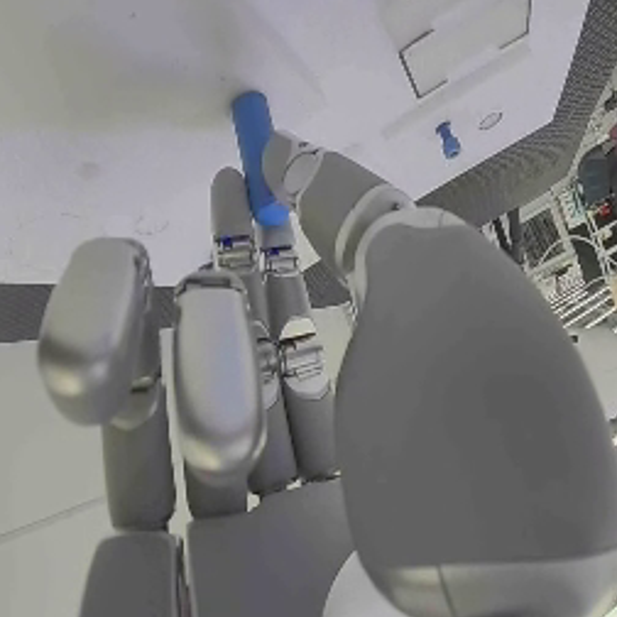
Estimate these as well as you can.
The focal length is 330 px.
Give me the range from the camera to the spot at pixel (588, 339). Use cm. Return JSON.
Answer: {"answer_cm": 32}
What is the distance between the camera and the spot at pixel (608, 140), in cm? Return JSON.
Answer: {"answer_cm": 151}
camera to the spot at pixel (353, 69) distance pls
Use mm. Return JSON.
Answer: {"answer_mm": 146}
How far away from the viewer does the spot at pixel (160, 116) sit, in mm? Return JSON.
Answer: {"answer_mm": 132}
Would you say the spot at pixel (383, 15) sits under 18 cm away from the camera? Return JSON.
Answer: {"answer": true}
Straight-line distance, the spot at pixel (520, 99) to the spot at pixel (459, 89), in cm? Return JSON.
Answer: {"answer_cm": 9}
